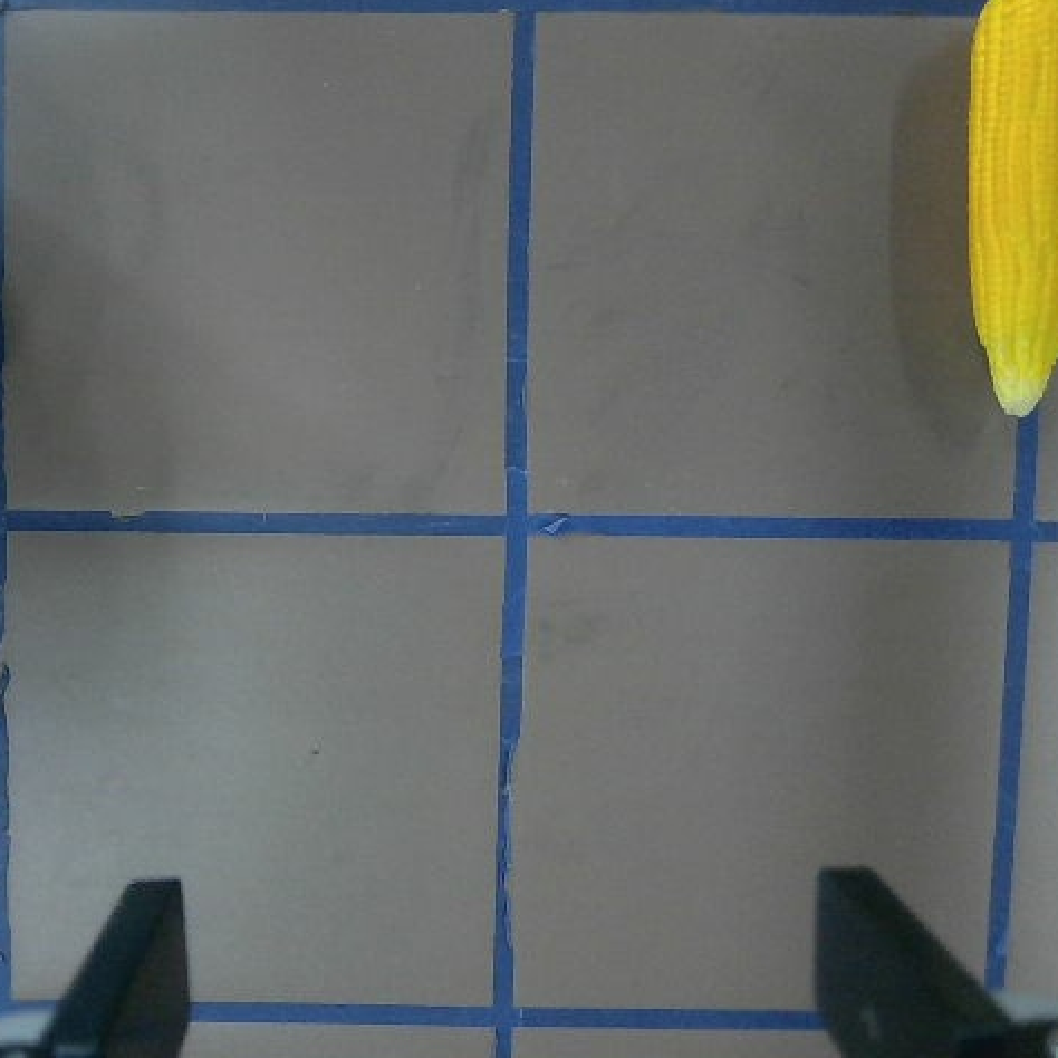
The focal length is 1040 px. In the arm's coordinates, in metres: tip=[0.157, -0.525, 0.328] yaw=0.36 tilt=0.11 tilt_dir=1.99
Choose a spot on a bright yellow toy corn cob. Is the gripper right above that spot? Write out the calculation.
Bright yellow toy corn cob: at (1041, 36)
Spot straight below the gripper: (451, 642)
Gap right in the picture ≈ 0.246 m
Gap up in the picture ≈ 0.253 m
Picture right, in the arm's axes = (cos(yaw), sin(yaw)) = (cos(0.36), sin(0.36)) = (0.936, 0.352)
Picture up, in the arm's axes = (-sin(yaw), cos(yaw)) = (-0.352, 0.936)
Move = gap right × picture right + gap up × picture up = 0.246 × (0.936, 0.352) + 0.253 × (-0.352, 0.936) = (0.141, 0.323) m
New position = tip + move = (0.157, -0.525) + (0.141, 0.323) = (0.298, -0.202) m
Length of the move = √(0.141² + 0.323²) = 0.352 m
Lined up (within 0.02 m)? 0.352 ≥ 0.02, so no
